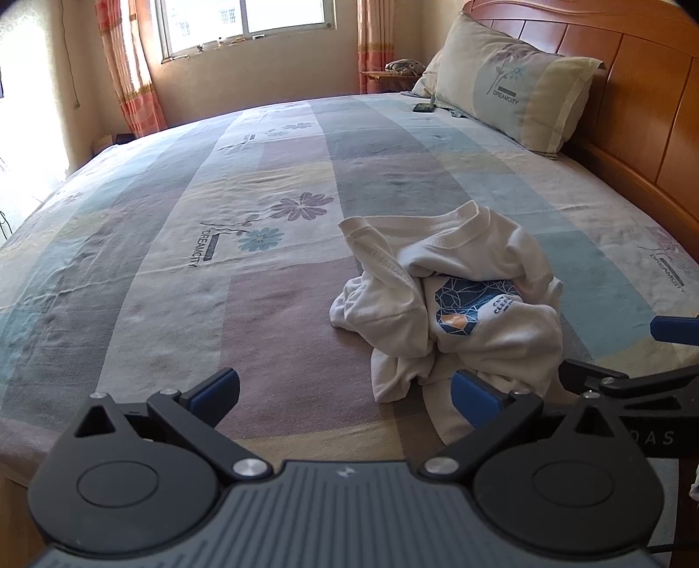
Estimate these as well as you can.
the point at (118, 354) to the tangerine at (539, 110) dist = Tangerine not found
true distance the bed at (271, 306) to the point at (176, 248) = 24.2 centimetres
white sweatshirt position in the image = (454, 301)
